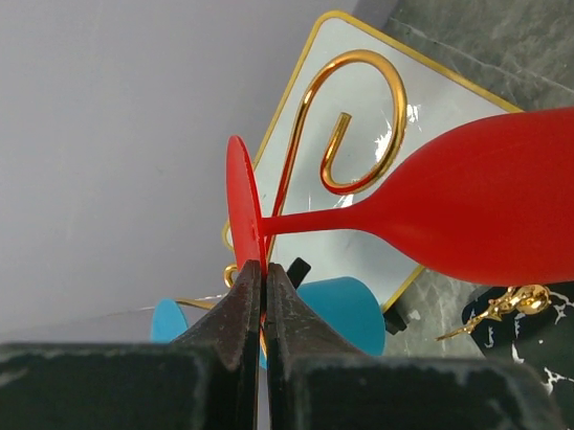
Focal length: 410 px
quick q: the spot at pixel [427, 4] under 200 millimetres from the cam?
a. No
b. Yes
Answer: a.
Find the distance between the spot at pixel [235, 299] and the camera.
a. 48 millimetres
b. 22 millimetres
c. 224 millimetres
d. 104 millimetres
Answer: d.
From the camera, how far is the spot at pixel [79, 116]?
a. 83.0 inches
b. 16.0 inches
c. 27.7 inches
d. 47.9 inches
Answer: b.
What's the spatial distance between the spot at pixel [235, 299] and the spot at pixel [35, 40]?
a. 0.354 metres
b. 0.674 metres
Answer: a.
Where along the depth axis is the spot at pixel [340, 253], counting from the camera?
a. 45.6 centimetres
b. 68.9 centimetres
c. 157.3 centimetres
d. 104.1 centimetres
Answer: a.
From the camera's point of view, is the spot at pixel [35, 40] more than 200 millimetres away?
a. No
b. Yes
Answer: b.
